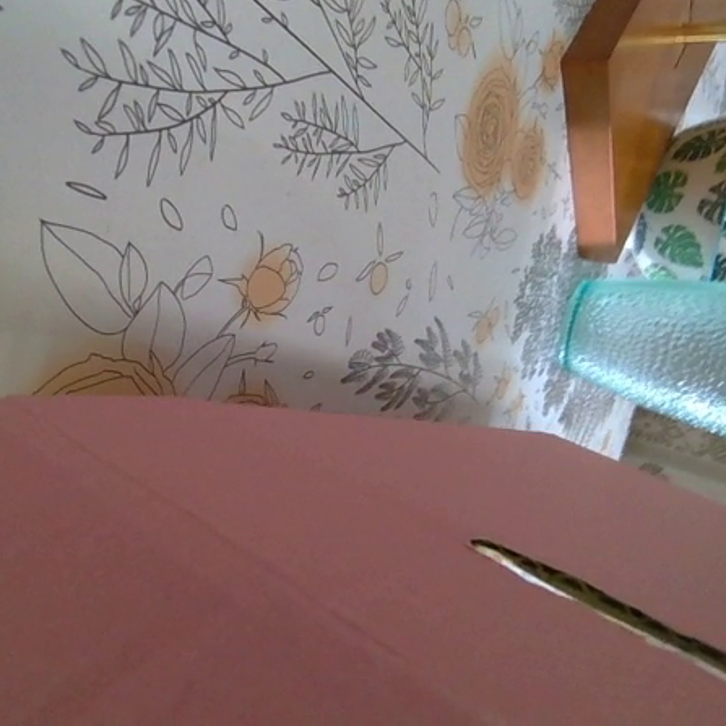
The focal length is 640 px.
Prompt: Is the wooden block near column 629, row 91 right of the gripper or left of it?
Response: right

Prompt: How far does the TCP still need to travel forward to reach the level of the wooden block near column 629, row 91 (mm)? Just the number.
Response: 222

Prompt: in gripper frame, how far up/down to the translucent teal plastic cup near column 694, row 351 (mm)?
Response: down 62

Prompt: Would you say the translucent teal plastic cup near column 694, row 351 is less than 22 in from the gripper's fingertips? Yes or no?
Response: yes

